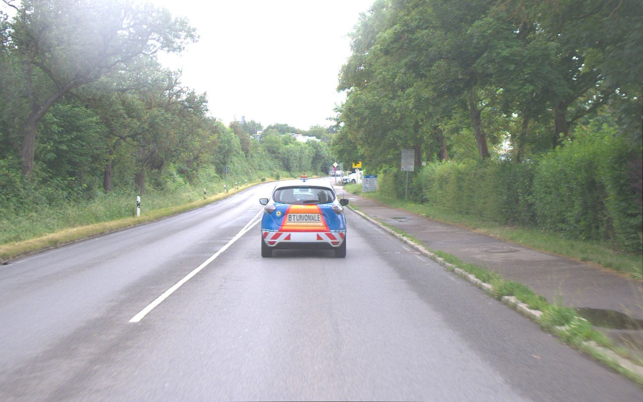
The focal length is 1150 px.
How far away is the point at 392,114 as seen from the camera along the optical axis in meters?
63.1

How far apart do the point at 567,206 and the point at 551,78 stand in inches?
185

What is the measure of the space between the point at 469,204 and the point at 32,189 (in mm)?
16800

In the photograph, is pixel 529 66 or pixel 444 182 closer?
pixel 529 66

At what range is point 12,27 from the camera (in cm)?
4594

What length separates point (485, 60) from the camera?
33495 millimetres

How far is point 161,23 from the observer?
135 feet

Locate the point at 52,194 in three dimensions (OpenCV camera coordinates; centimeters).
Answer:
(-976, -10, 4201)

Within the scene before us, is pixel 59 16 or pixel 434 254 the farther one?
pixel 59 16

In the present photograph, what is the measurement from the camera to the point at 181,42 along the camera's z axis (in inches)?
1685

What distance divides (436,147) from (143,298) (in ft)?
180

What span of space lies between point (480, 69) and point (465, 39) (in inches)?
60.2

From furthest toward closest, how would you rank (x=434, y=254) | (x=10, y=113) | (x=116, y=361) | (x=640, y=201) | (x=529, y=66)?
1. (x=10, y=113)
2. (x=529, y=66)
3. (x=434, y=254)
4. (x=640, y=201)
5. (x=116, y=361)

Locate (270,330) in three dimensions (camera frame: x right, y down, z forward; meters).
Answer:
(-0.49, 1.34, 11.58)

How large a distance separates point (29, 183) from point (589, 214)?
22.7m

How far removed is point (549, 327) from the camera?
11.9m

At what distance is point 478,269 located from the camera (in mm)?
18313

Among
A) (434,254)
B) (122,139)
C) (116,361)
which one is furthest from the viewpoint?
(122,139)

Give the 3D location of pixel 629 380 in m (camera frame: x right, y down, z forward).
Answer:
(2.41, 1.41, 8.91)

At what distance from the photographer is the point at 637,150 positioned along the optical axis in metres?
21.3

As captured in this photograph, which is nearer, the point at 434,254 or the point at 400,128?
the point at 434,254

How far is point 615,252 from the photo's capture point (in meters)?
21.3

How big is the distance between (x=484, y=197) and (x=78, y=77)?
1558 cm
